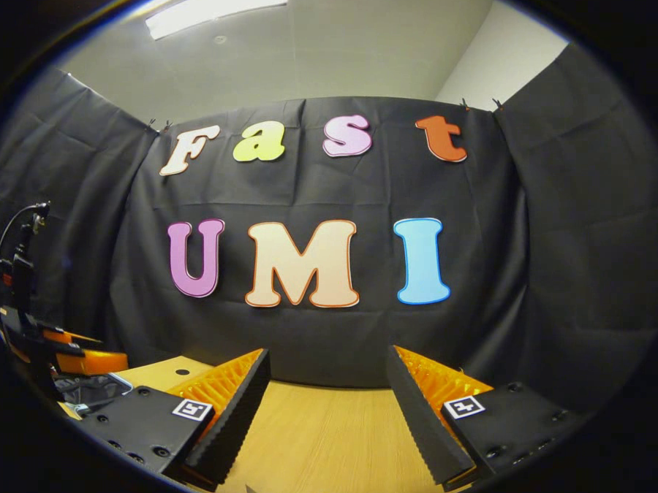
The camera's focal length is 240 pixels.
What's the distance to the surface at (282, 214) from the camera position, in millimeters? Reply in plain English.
The distance between the lens and the surface at (282, 214) is 746 mm.
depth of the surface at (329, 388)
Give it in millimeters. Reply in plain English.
The surface at (329, 388) is at a depth of 646 mm.
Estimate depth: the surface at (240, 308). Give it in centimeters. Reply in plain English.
Measured from the camera, the surface at (240, 308) is 69.0 cm away.
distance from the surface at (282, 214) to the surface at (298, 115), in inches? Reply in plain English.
The surface at (282, 214) and the surface at (298, 115) are 21.5 in apart.
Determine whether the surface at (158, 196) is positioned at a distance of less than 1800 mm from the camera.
yes
